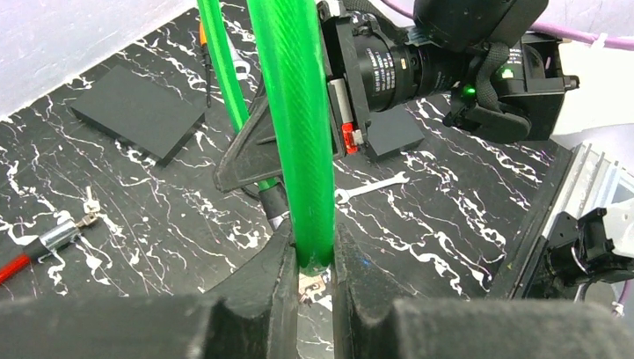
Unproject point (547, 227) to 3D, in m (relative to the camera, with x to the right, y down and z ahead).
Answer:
(0.394, 0.082, 0.639)

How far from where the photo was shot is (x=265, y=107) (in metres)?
0.238

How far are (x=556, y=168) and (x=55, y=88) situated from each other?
86.9cm

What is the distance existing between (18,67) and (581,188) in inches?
36.71

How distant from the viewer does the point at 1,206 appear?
48.8cm

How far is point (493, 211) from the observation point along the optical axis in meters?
0.633

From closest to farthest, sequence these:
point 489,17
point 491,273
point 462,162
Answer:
point 489,17, point 491,273, point 462,162

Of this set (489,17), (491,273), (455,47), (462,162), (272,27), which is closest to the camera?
(272,27)

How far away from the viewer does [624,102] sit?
267mm

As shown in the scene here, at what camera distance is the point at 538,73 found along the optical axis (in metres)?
0.277

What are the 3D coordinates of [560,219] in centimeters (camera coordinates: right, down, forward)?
(41.9, 6.9, 64.2)

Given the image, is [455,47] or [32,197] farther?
[32,197]

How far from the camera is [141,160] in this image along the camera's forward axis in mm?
554

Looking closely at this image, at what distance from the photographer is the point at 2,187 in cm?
49.9

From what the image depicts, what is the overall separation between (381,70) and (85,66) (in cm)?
55.0

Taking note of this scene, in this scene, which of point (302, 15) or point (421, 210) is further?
point (421, 210)

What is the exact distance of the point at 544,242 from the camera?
24.54 inches

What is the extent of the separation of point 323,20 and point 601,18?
59.2 centimetres

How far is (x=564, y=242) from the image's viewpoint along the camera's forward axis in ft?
1.902

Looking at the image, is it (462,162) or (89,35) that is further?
(462,162)

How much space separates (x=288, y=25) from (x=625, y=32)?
73.9 centimetres

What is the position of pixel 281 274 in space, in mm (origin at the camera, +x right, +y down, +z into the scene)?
(-8, 23, 91)

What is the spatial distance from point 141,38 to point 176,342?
73.7 cm
